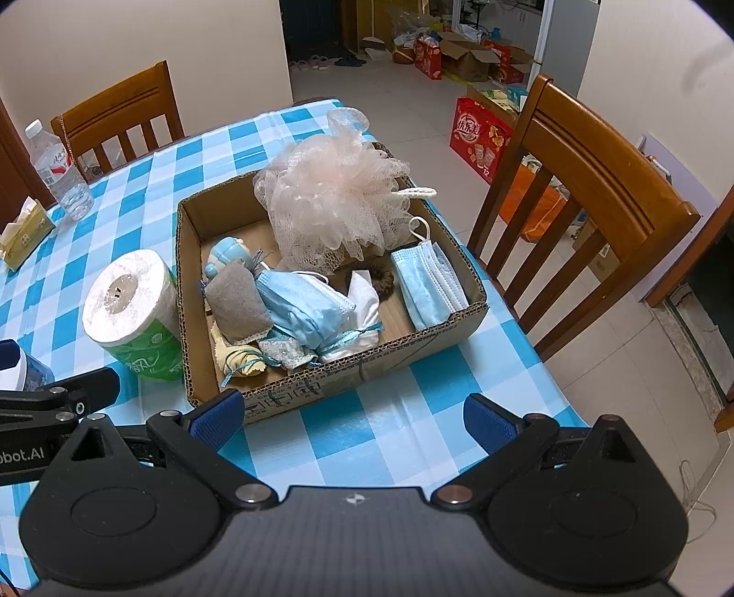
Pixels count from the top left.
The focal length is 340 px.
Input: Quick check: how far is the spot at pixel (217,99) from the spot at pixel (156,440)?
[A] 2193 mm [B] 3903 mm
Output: [A] 2193 mm
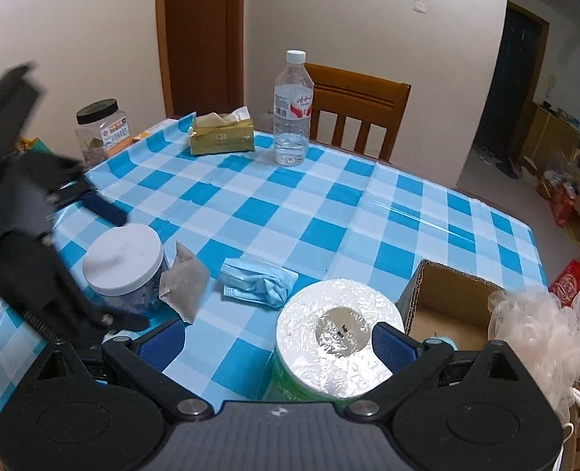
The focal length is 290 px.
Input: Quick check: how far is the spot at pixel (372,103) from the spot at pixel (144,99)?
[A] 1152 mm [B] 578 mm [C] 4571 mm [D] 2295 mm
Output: [A] 1152 mm
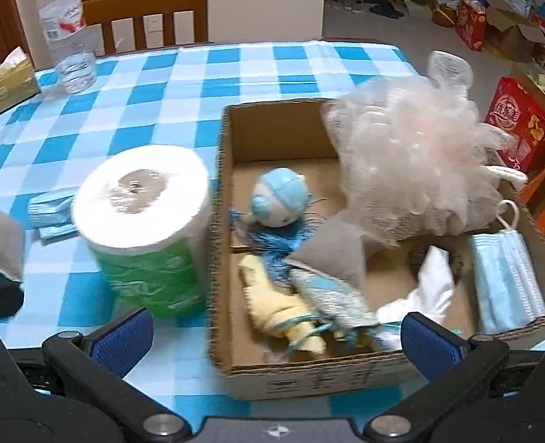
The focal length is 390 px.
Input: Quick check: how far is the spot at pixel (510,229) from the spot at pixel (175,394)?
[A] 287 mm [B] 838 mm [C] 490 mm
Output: [A] 287 mm
